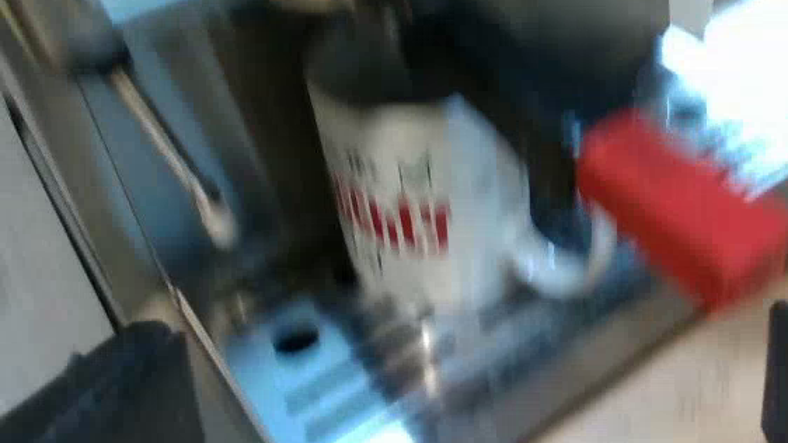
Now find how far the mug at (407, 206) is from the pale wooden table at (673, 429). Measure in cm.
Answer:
approx. 15.2 cm
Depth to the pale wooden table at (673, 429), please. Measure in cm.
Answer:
approx. 35.5 cm
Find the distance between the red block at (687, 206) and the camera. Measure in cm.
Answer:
approx. 17.5 cm
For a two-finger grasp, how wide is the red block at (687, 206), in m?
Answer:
approx. 0.025 m
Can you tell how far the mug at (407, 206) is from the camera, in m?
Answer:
approx. 0.303 m
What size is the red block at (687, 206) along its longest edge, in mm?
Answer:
approx. 48 mm
